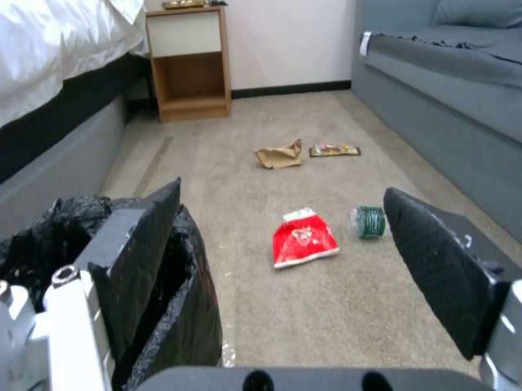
Prompt: In this picture, how far from the camera is the red snack bag seen at [303, 239], in inches? Roughly is fine.
Response: Around 26 inches.

Prompt: Check the length of the red snack bag seen at [303, 239]. I need it in inches. Roughly is fine.
Response: around 6 inches

